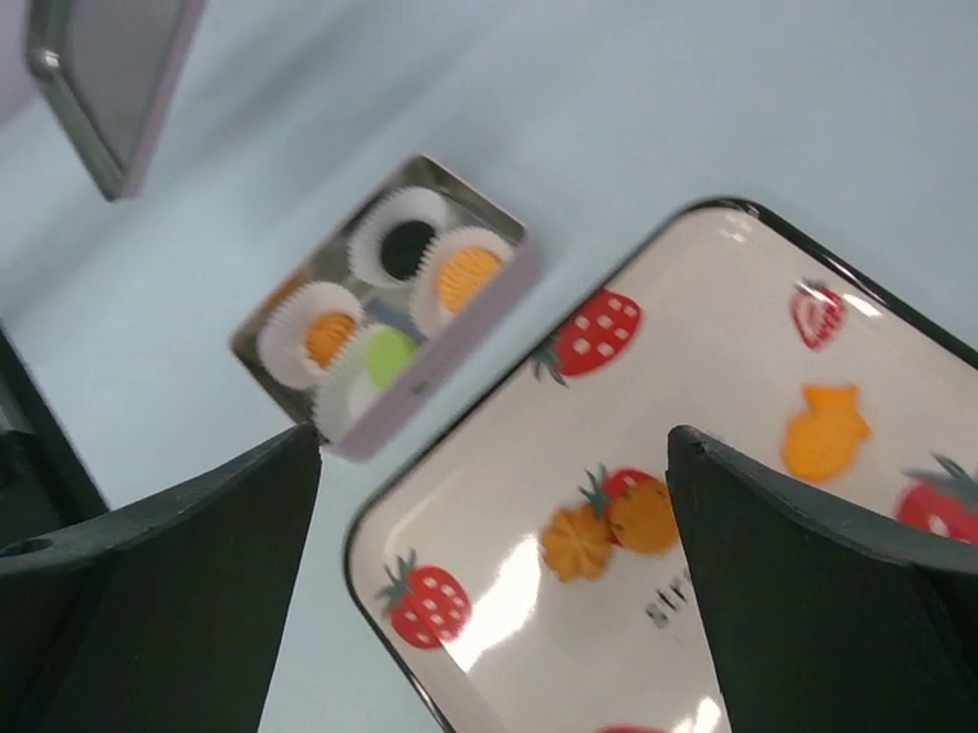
[request] Is the orange cookie near (822, 439) less than 50 cm from where the fingers end?
[reply] Yes
[request] How far sideways must you move the gripper to be aligned with the strawberry-print tray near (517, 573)? Answer in a sentence.
[reply] Compared with the fingertips, the strawberry-print tray sits off to the side by 1.4 cm right.
[request] What's the approach-axis offset to the strawberry-print tray from the fingertips? Answer in a sentence.
[reply] The axial distance from the jaws to the strawberry-print tray is 4.8 cm.
[request] Fingertips to the lid, what's the distance? Tell me briefly.
[reply] Straight-line range from the fingertips to the lid: 31.6 cm.
